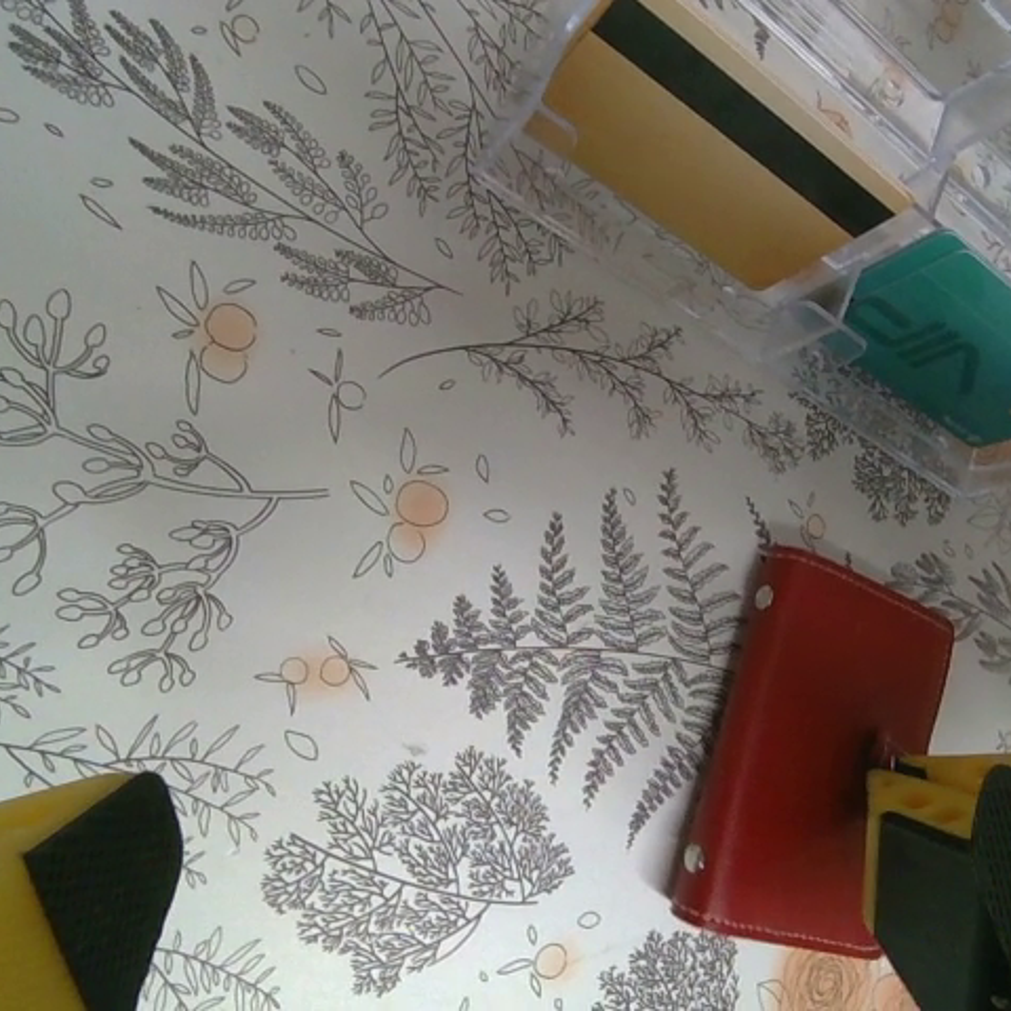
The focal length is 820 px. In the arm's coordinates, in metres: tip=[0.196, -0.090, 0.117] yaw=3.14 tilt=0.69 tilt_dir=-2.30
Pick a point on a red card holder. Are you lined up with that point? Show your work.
Red card holder: at (841, 672)
Spot straight below the gripper: (346, 678)
Gap right in the image: about 0.136 m
Gap up in the image: about -0.009 m
Image right, in the arm's axes = (cos(yaw), sin(yaw)) = (cos(3.14), sin(3.14)) = (-1.000, 0.002)
Image up, in the arm's axes = (-sin(yaw), cos(yaw)) = (-0.002, -1.000)
Move = gap right * image right + gap up * image up = 0.136 * (-1.000, 0.002) + (-0.009) * (-0.002, -1.000) = (-0.136, 0.009) m
Target = tip + move = (0.196, -0.090) + (-0.136, 0.009) = (0.060, -0.081) m
Length of the move = sqrt((-0.136)^2 + 0.009^2) = 0.136 m
Lined up (within 0.02 m)? 0.136 >= 0.02, so no
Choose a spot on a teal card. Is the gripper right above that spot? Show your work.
Teal card: at (963, 348)
Spot straight below the gripper: (346, 678)
Gap right in the image: about 0.171 m
Gap up in the image: about 0.085 m
Image right, in the arm's axes = (cos(yaw), sin(yaw)) = (cos(3.14), sin(3.14)) = (-1.000, 0.002)
Image up, in the arm's axes = (-sin(yaw), cos(yaw)) = (-0.002, -1.000)
Move = gap right * image right + gap up * image up = 0.171 * (-1.000, 0.002) + 0.085 * (-0.002, -1.000) = (-0.171, -0.085) m
Target = tip + move = (0.196, -0.090) + (-0.171, -0.085) = (0.025, -0.175) m
Length of the move = sqrt((-0.171)^2 + (-0.085)^2) = 0.191 m
Lined up (within 0.02 m)? 0.191 >= 0.02, so no
